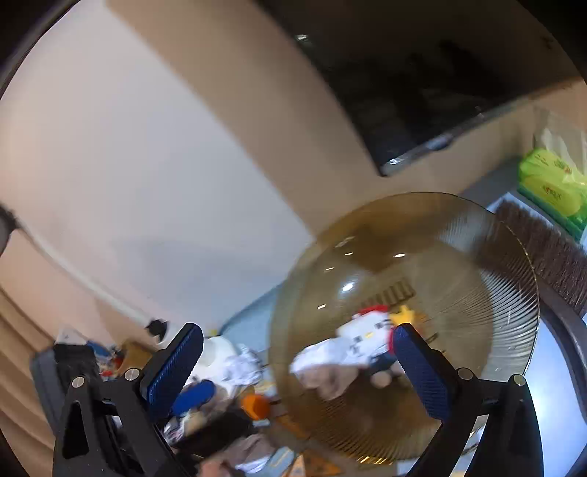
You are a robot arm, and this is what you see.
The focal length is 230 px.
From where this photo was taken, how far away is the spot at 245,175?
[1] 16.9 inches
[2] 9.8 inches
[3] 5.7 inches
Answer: 2
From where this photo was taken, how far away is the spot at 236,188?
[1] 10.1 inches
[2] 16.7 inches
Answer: 1
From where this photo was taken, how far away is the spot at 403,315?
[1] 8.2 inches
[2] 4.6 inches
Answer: 1
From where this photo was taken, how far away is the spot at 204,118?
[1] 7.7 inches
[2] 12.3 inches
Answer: 1
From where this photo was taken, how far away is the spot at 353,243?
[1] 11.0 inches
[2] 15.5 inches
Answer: 1
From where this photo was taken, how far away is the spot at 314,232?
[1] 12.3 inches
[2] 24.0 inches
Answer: 1
